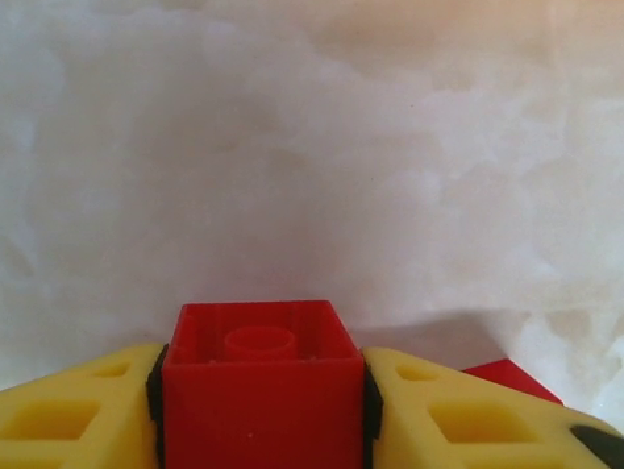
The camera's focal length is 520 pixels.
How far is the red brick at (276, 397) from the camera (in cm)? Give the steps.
Actual size ≈ 3.0 cm
Endpoints: (162, 397), (364, 397)
Size in pixels = 364 − 162 = 202 px
Depth = focal length × actual size / size in pixels = 520 × 3.0 / 202 = 7.7 cm
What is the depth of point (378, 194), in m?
0.111
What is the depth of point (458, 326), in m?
0.114
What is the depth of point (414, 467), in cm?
6.1
